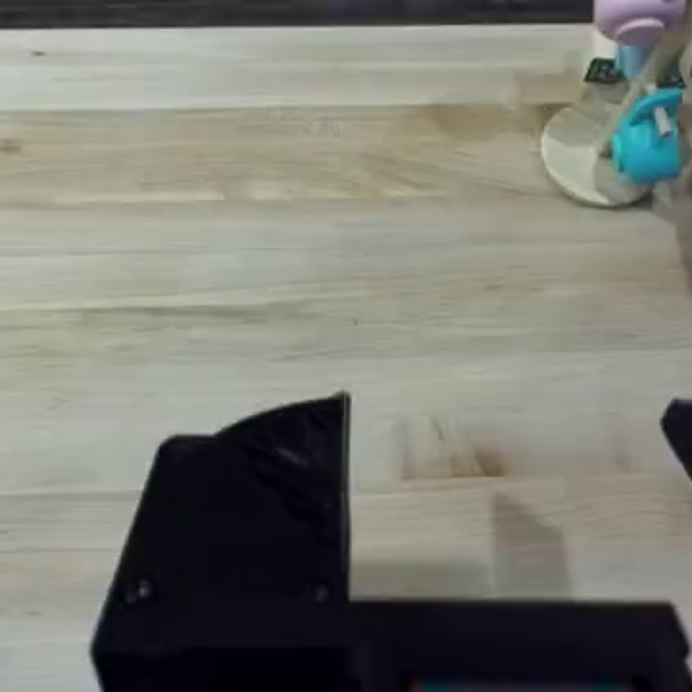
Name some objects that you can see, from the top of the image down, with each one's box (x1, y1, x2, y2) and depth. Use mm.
- blue mug: [615, 44, 650, 81]; 507 mm
- blue mug: [611, 88, 684, 185]; 504 mm

